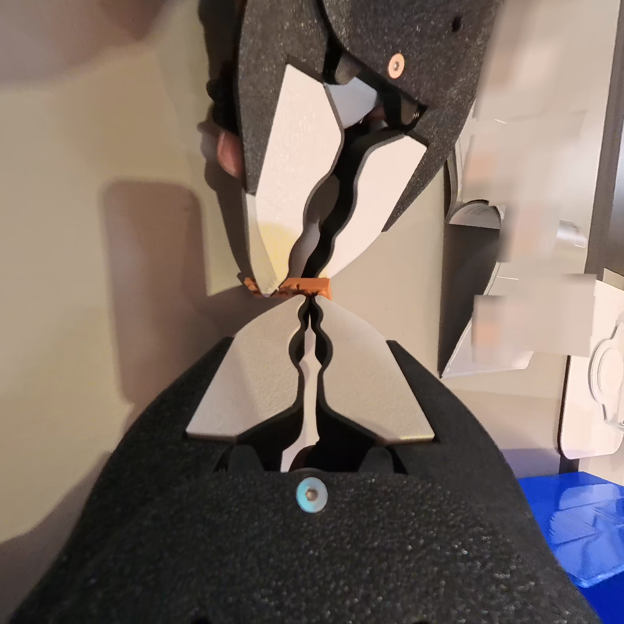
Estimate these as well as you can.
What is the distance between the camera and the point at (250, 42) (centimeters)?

7.5 cm

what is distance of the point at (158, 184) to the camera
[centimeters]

14.8 cm

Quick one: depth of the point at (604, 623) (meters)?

0.302 m

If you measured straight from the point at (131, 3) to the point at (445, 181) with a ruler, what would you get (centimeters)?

24.0 cm

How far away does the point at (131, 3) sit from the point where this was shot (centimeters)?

14.0 cm

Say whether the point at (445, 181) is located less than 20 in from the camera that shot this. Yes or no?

Yes

